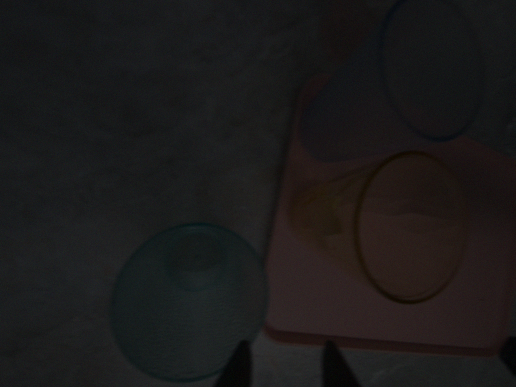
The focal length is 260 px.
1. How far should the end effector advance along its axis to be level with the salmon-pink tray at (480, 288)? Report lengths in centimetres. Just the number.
21.3
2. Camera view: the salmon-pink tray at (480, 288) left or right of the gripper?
right
